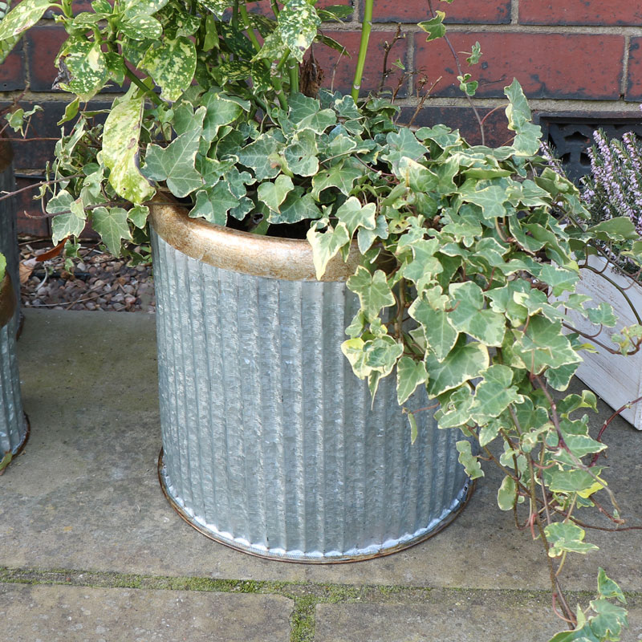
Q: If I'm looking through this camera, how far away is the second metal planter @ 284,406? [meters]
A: Around 1.103 meters.
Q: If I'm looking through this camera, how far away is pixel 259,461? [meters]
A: Around 1.137 meters.
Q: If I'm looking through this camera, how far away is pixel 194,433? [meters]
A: Around 1.172 meters.
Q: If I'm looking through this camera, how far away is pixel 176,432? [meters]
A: Around 1.199 meters.
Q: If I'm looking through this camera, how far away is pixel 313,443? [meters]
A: Around 1.117 meters.
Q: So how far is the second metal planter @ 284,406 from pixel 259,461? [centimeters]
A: Around 6.6 centimeters.
